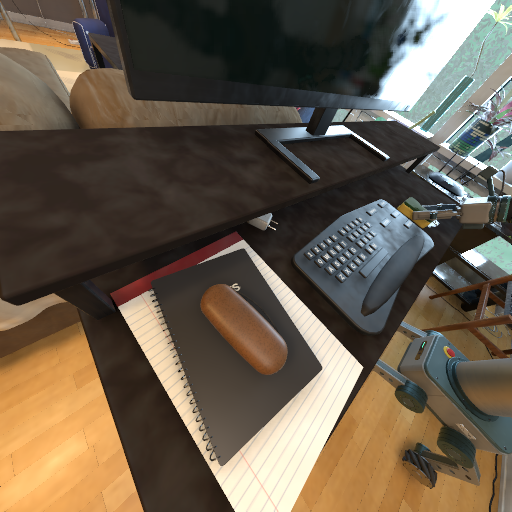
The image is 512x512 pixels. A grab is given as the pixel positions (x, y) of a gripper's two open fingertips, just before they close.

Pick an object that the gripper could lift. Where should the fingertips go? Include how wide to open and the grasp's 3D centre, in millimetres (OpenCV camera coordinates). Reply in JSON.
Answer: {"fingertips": [[220, 351], [258, 309]], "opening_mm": 70, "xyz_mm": [-19, 92, 233]}

